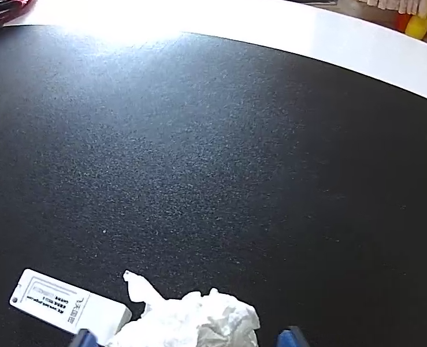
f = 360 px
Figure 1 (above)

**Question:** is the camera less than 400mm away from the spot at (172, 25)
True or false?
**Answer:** True

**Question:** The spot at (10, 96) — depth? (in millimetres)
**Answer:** Approx. 259mm

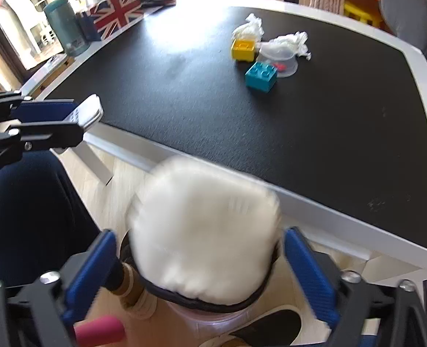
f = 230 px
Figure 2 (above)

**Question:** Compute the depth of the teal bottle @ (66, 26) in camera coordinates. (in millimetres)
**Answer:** Approx. 352mm

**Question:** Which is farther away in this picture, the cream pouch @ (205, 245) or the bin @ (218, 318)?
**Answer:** The bin

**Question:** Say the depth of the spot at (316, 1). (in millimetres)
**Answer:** Approx. 962mm

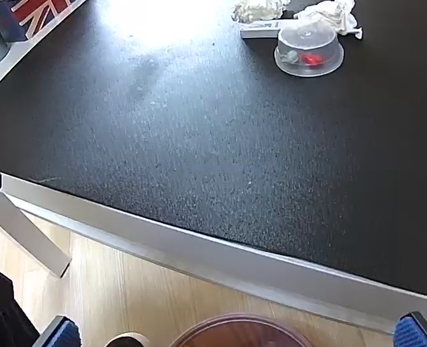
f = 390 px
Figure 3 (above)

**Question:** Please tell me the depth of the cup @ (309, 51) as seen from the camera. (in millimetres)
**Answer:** Approx. 301mm

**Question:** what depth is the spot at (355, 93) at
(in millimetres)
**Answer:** Approx. 287mm

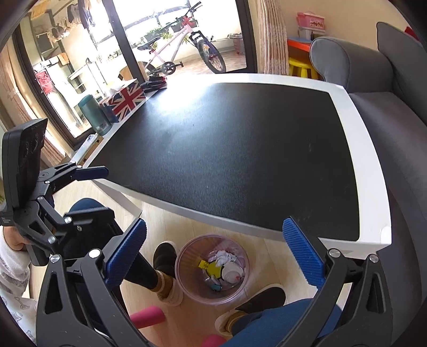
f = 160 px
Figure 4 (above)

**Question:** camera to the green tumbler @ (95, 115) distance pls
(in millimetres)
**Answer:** Approx. 429mm

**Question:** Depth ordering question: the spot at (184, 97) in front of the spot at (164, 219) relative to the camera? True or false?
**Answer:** True

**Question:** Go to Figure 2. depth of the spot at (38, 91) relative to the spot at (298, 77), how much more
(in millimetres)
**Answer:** Approx. 76mm

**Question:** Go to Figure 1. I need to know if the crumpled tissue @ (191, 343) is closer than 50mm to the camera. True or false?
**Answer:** False

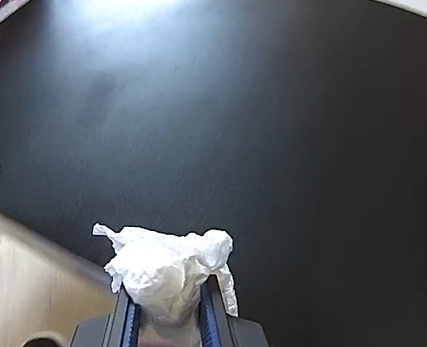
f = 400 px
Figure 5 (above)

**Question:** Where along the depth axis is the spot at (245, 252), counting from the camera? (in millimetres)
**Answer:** Approx. 246mm

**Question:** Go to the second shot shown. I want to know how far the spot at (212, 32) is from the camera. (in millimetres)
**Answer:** Approx. 368mm

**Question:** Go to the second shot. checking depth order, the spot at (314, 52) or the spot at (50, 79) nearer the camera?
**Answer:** The spot at (314, 52)

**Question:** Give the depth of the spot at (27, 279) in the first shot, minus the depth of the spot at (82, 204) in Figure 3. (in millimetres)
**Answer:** -148mm

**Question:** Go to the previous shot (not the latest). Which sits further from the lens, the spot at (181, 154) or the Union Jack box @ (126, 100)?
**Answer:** The Union Jack box @ (126, 100)

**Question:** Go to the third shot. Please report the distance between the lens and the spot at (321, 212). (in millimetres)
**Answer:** Approx. 228mm

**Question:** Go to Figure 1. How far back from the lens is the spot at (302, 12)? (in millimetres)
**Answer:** Approx. 296mm

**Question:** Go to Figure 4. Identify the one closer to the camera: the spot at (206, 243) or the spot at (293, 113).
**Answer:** The spot at (293, 113)

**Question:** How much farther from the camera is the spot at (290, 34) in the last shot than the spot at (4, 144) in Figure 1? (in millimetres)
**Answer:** 178mm

